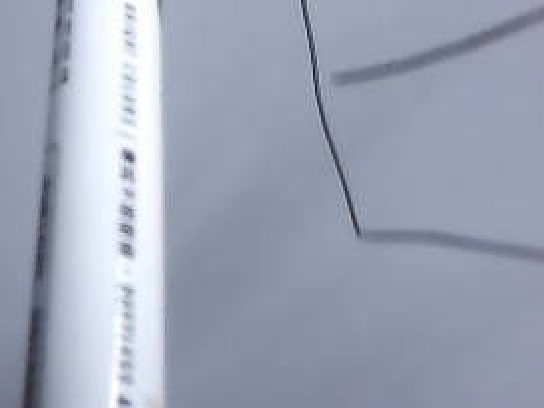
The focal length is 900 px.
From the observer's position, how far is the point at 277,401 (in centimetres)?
45.4

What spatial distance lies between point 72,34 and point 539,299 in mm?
294

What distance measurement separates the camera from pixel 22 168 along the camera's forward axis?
1.427 feet

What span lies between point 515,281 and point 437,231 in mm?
35

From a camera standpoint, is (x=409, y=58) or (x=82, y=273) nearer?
(x=82, y=273)

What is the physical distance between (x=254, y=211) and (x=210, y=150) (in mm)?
34

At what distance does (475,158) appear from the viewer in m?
0.351

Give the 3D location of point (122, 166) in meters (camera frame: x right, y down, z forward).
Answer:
(-0.018, -0.004, 0.108)

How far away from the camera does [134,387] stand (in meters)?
0.094

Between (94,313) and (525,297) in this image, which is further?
(525,297)

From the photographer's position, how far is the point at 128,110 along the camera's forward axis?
0.368ft

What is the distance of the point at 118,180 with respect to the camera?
0.107 m

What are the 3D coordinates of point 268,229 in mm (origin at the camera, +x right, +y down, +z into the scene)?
(-2, 11, 403)

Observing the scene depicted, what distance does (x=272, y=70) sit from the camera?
36.1 cm

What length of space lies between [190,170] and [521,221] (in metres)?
0.139

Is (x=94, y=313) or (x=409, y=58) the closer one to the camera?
(x=94, y=313)

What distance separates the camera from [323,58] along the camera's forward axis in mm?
351

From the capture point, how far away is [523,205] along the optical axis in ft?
1.164

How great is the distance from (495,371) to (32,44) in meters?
0.244

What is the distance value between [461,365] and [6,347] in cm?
25.2

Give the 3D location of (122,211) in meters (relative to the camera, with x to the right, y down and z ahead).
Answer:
(-0.017, 0.001, 0.105)
